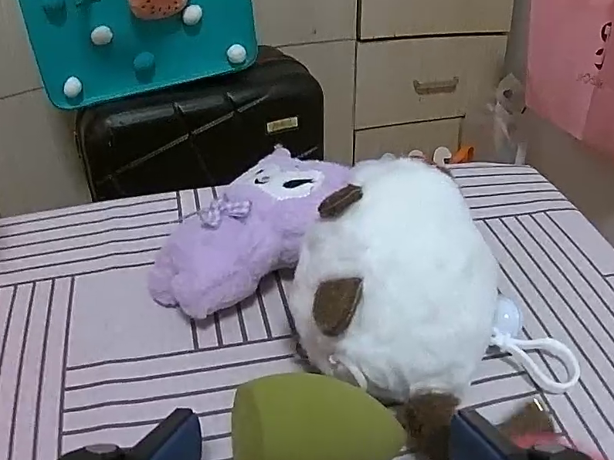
Question: Is the pink bag at pixel x=608, y=64 positioned on the right or on the left of the green sponge at pixel x=310, y=446, as seen in the image?
Answer: Right.

Question: Does the black suitcase at pixel x=198, y=126 appear to the left or to the right of the green sponge at pixel x=310, y=446 in the frame?
Answer: Left.

Question: What depth direction, closer to the camera or farther from it, takes the purple plush at pixel x=235, y=245 to the teal bag at pixel x=140, y=18?
Answer: Farther.

